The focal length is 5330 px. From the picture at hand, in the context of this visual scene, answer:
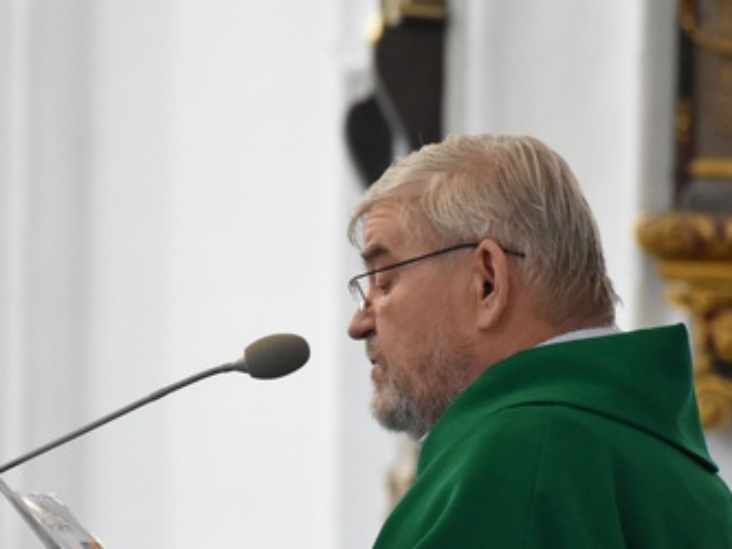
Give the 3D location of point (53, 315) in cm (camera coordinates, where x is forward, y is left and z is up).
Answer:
(1948, 114, -15)

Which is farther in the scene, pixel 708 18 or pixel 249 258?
pixel 249 258

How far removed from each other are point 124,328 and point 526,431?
41.8 feet

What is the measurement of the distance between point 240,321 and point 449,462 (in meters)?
12.2

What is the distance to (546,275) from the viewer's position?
23.8ft

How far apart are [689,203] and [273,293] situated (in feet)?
19.6

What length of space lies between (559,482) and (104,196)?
1300cm

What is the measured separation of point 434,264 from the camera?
7.23m

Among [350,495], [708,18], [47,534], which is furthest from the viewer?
[350,495]

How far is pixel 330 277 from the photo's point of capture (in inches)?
730

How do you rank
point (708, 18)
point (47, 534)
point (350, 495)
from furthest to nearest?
point (350, 495), point (708, 18), point (47, 534)

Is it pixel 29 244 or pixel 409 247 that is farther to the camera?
pixel 29 244

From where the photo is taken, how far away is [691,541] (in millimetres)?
6903

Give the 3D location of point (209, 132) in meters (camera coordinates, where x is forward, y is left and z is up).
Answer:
(19.35, 0.57, 0.51)

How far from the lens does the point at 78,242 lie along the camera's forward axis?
1957 cm

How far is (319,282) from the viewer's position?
737 inches

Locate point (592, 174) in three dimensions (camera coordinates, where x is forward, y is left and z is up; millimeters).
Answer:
(13419, -570, 252)

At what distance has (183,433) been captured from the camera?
756 inches

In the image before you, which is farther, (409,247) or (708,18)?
(708,18)

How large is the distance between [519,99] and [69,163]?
5.94 metres

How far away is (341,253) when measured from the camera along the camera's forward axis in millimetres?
18118

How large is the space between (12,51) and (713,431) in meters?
7.02

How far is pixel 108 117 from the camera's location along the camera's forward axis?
771 inches
